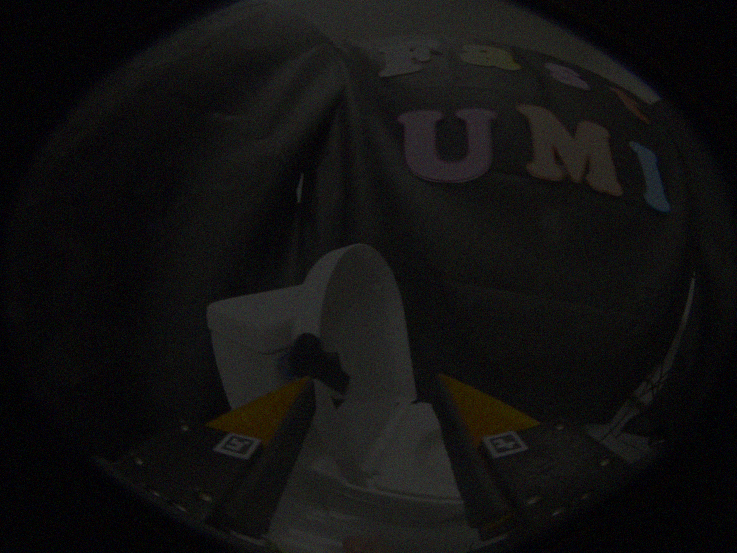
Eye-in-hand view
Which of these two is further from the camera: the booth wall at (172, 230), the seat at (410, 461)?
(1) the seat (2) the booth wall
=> (2)
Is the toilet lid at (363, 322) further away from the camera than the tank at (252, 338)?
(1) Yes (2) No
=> (1)
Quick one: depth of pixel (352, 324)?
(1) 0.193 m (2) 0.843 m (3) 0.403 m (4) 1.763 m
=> (3)
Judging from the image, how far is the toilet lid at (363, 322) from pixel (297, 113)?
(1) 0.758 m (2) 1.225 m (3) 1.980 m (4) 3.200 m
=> (1)
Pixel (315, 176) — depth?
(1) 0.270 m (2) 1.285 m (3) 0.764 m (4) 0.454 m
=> (3)
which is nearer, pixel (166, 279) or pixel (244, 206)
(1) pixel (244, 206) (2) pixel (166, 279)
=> (2)
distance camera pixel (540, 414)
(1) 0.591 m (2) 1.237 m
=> (1)
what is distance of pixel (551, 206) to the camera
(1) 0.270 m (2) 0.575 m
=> (2)
